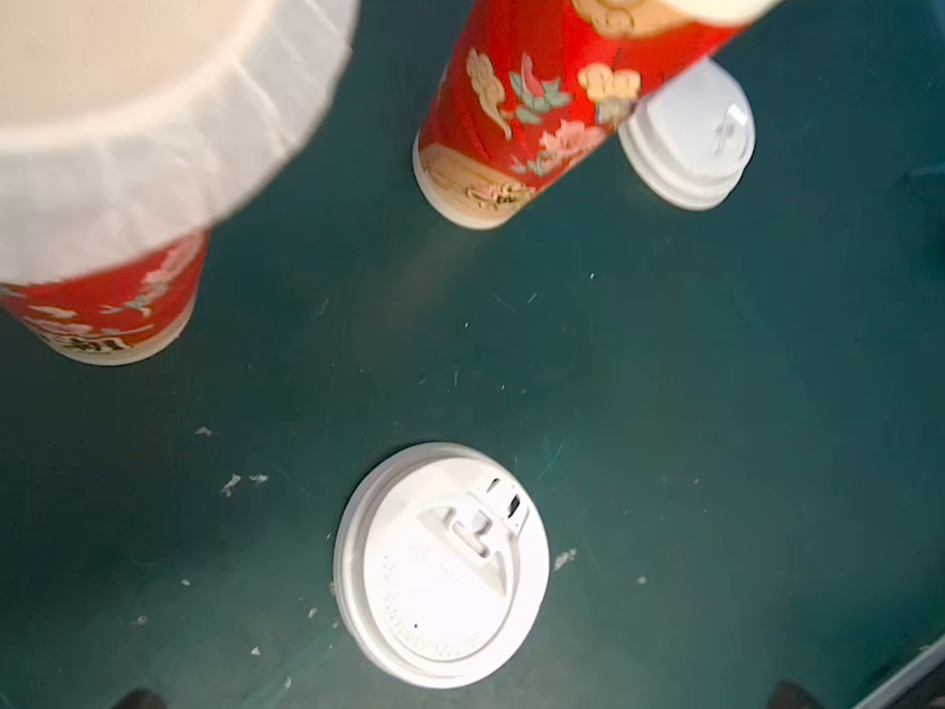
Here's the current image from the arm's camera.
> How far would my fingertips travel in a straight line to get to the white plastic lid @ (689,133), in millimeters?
about 325mm
